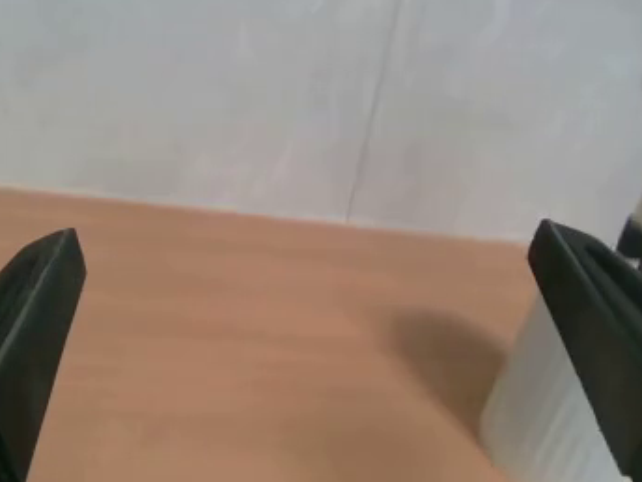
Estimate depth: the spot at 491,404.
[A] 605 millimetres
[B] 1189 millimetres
A
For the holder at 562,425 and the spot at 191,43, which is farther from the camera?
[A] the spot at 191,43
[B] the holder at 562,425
A
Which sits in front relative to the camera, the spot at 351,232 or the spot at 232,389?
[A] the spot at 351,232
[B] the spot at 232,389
B
